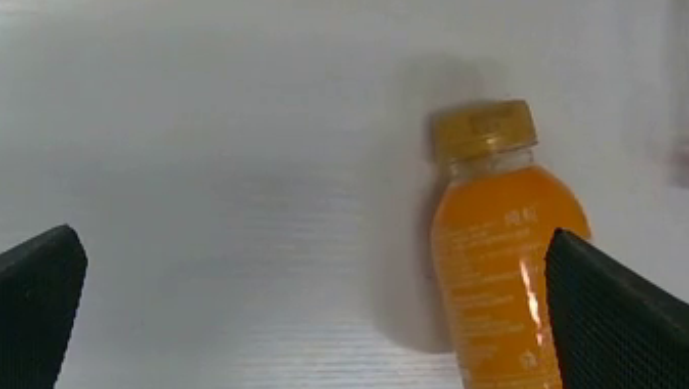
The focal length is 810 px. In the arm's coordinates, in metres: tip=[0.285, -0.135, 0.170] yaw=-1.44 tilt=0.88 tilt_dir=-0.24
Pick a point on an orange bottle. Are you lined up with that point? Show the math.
Orange bottle: pixel (501, 207)
Spot straight below the gripper: (153, 164)
Error right in the picture ~ 0.118 m
Error up in the picture ~ -0.016 m
Picture right, in the arm's axes = (cos(yaw), sin(yaw)) = (cos(-1.44), sin(-1.44)) = (0.130, -0.991)
Picture up, in the arm's axes = (-sin(yaw), cos(yaw)) = (0.991, 0.130)
Move = error right * picture right + error up * picture up = 0.118 * (0.130, -0.991) + (-0.016) * (0.991, 0.130) = (-0.001, -0.119) m
New position = tip + move = (0.285, -0.135) + (-0.001, -0.119) = (0.284, -0.254) m
Distance to move = sqrt((-0.001)**2 + (-0.119)**2) = 0.119 m
Lined up (within 0.02 m)? 0.119 >= 0.02, so no
